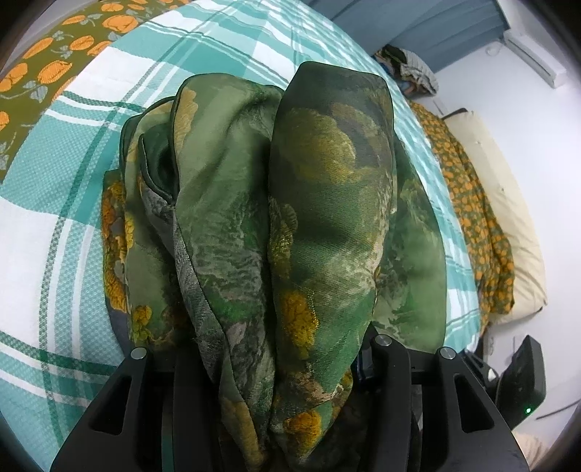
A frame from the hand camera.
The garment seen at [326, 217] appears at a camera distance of 6.1 cm.
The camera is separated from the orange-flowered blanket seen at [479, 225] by 91.6 cm.
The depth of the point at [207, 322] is 6.2 cm.
